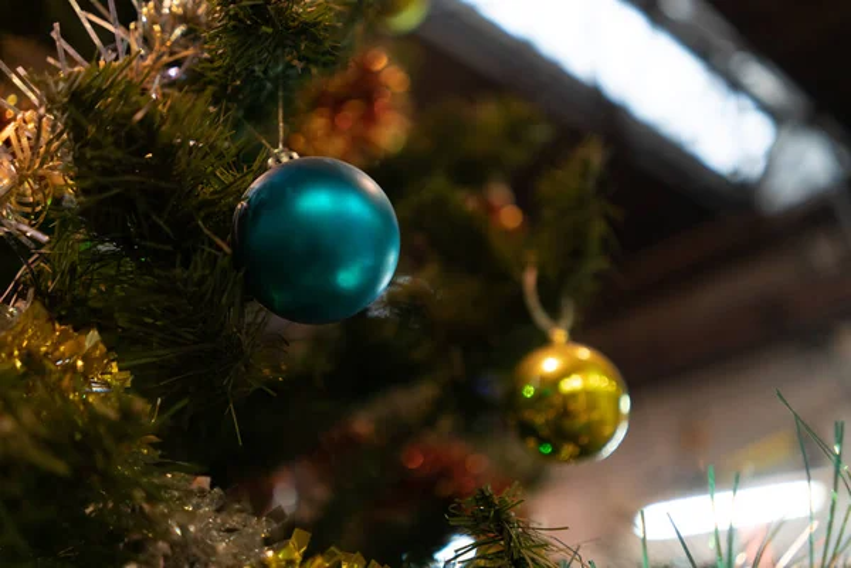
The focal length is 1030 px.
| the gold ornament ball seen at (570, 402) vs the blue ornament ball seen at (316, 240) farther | the gold ornament ball |
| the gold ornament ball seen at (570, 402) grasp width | 5.8 cm |
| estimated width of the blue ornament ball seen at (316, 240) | 5.5 cm |
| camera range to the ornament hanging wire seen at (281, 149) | 37.9 cm |
